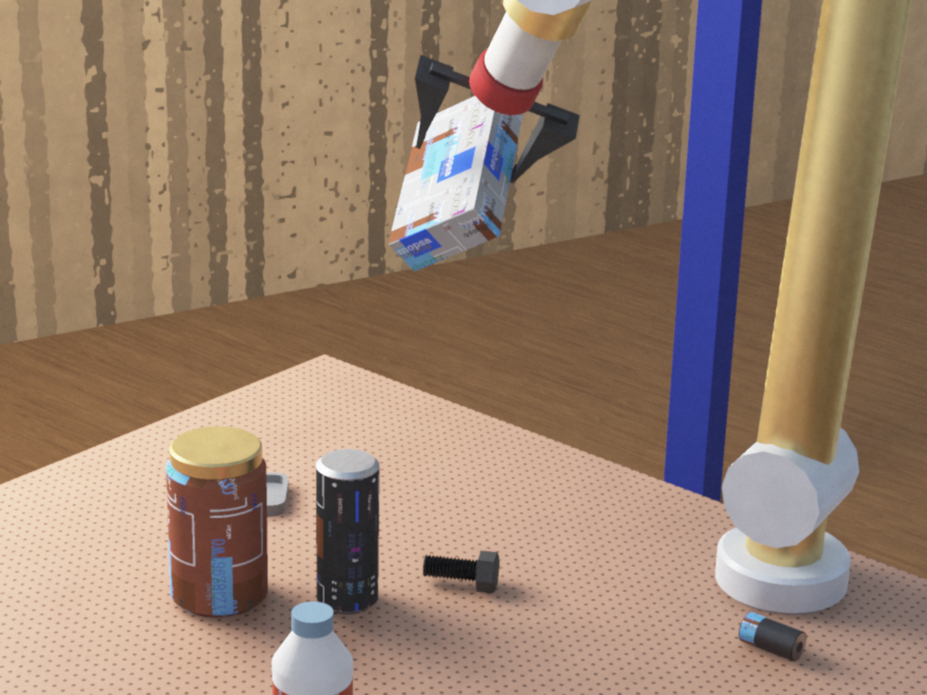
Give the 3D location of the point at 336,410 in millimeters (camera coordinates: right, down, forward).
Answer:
(-132, 65, 2080)

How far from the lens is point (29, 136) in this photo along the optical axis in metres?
4.15

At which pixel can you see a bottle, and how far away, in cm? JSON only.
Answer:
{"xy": [312, 656], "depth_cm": 142.8}

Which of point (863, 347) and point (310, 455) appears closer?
point (310, 455)

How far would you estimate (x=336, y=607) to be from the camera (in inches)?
66.55

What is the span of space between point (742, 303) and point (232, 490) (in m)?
3.10

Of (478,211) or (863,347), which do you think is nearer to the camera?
(478,211)

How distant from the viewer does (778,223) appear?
515.0cm

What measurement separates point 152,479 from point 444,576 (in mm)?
343

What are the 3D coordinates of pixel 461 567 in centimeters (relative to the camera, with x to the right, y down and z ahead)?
(-0.2, 19.1, 173.4)

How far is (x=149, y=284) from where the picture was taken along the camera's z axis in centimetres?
441.8

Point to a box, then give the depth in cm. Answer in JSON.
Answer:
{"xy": [455, 184], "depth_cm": 176.2}

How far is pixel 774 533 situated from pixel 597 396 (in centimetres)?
241.3

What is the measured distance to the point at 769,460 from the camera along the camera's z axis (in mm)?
1675

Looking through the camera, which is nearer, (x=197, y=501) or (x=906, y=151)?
(x=197, y=501)

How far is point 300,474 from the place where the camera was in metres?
1.94

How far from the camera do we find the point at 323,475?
165.0 cm

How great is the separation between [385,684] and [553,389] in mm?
2558

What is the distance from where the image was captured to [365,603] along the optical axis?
1694mm
